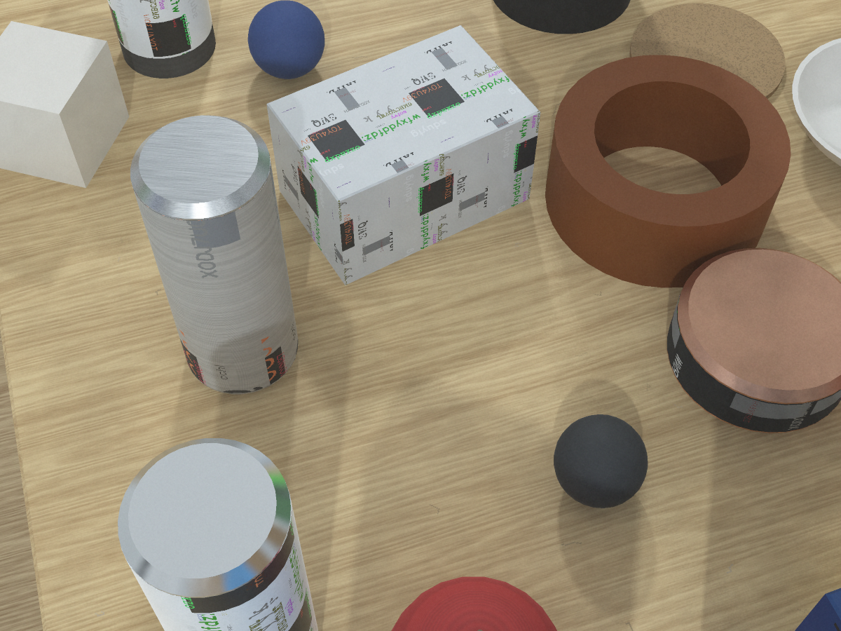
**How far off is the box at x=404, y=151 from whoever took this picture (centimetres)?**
51.9

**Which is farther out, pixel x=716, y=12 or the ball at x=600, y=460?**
pixel x=716, y=12

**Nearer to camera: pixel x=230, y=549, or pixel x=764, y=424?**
pixel x=230, y=549

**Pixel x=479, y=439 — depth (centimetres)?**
50.6

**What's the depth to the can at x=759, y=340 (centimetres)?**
49.6

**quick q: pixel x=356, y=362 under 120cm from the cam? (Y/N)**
Y

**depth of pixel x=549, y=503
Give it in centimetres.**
48.9

